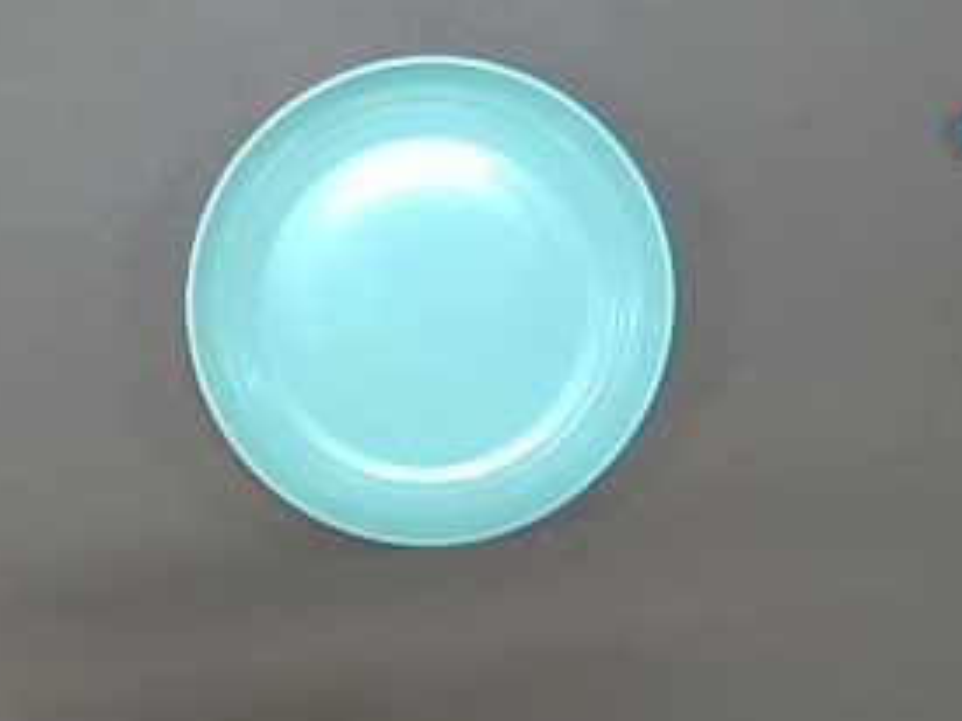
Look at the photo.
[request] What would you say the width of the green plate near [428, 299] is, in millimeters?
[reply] Just about 197 millimeters.
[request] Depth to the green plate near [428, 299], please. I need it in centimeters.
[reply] 56.9 centimeters from the camera.
